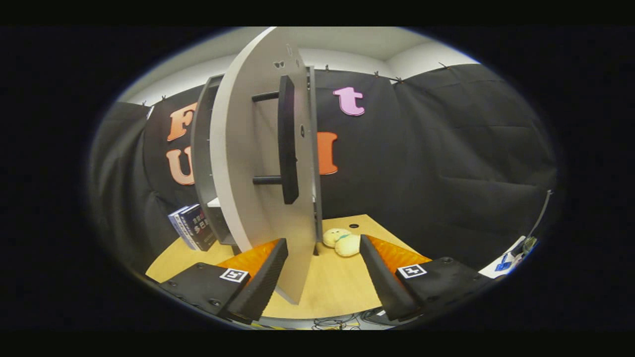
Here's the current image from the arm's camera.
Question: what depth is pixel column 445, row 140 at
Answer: roughly 79.6 centimeters

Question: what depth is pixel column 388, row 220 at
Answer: roughly 116.7 centimeters

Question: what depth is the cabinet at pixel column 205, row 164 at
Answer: roughly 46.9 centimeters

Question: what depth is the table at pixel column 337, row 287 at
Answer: roughly 44.4 centimeters

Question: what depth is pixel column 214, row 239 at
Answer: roughly 69.1 centimeters

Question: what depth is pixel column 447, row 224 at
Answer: roughly 84.4 centimeters

